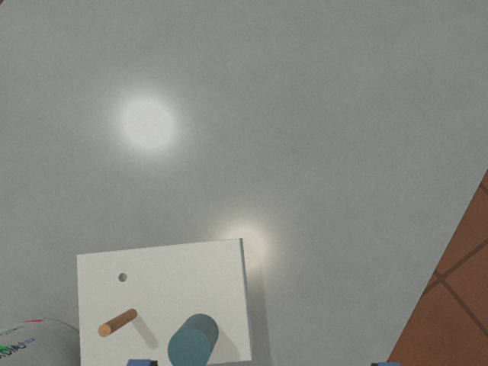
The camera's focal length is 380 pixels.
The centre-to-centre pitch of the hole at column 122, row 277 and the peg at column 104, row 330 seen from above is 2 centimetres.
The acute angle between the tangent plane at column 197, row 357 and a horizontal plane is 0 deg.
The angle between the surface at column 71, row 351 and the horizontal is 90 deg.
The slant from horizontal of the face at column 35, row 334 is 90 deg.
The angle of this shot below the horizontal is 82 deg.
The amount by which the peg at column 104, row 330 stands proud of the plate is 4 centimetres.
